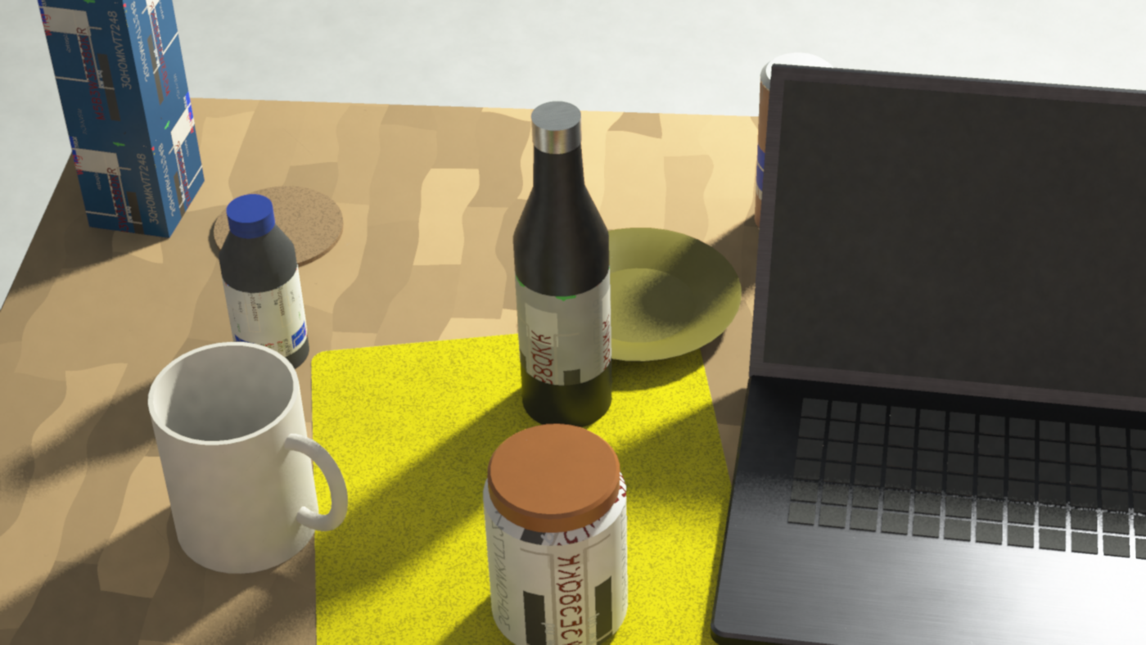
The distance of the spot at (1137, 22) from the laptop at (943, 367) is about 5 ft.
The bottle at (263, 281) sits 4 ft from the camera.
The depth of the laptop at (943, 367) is 4 ft.
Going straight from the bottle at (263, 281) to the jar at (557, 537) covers 1 ft.
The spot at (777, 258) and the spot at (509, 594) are 1 ft apart.
